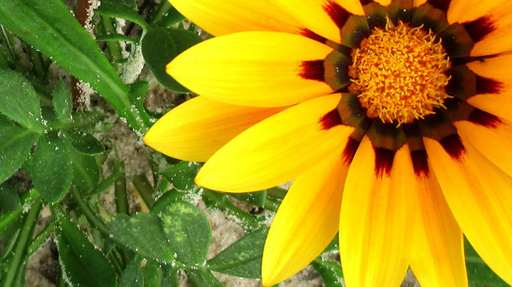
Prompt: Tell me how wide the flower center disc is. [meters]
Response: 0.017 meters, roughly.

